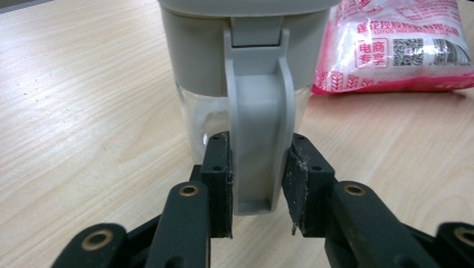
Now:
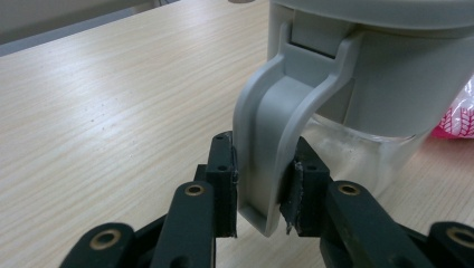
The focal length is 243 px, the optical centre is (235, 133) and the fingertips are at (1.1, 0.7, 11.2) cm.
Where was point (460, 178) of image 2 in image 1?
[330, 123]
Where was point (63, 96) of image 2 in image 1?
out of view
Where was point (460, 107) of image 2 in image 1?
[332, 71]
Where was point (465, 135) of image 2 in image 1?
[335, 91]
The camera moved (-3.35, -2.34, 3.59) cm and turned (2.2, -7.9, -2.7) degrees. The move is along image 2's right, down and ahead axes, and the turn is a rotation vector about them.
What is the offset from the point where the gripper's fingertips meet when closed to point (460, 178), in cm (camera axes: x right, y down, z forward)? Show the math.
Match in image 1: (330, 123)
Lens distortion: small
Corrected for the turn = (330, 123) rotated by (-2.2, 7.9, 2.7) degrees = (371, 138)
Disparity in x = 371 - 460 = -89 px
Pixels from centre = 371 - 235 = 136 px
Depth = (focal length · move right - pixels from centre · move ahead) / disparity = (243 · (-3.35) - 136 · 3.59) / (-89) = (-814.05 - 488.24) / (-89) = -1302.29 / (-89) = 14.6 cm
Right of the camera = (x - centre x) · depth / focal length = (460 - 235) · 14.6 / 243 = 13.5 cm
Down from the camera = (y - centre y) · depth / focal length = (178 - 133) · 14.6 / 243 = 2.7 cm
Offset = (right, down, depth) - fingertips = (13.5, 2.7, 14.6) - (1.1, 0.7, 11.2) = (12.4, 2.0, 3.4) cm
Between the fingers? no
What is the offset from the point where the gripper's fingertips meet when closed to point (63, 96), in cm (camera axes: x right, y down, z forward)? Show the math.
Match in image 1: out of view, so can't triangulate
Depth by eye ≈ 23.2 cm
Right of the camera ≈ -16.7 cm
Down from the camera ≈ -3.6 cm
Offset = (right, down, depth) - fingertips = (-16.7, -3.6, 23.2) - (1.1, 0.7, 11.2) = (-17.8, -4.3, 12.0) cm
Between the fingers? no
